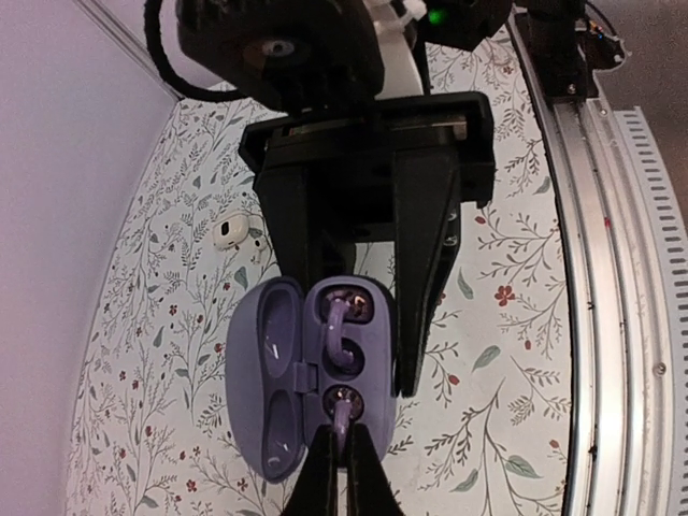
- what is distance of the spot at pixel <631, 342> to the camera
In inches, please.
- approx. 9.2 inches
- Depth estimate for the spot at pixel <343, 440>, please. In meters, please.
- approx. 0.089 meters
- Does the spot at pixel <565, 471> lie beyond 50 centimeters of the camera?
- no
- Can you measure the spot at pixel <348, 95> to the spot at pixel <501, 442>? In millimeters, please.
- approx. 282 millimeters
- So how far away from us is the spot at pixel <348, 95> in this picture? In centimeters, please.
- approx. 9.1 centimeters
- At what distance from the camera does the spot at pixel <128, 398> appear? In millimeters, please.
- approx. 440 millimeters
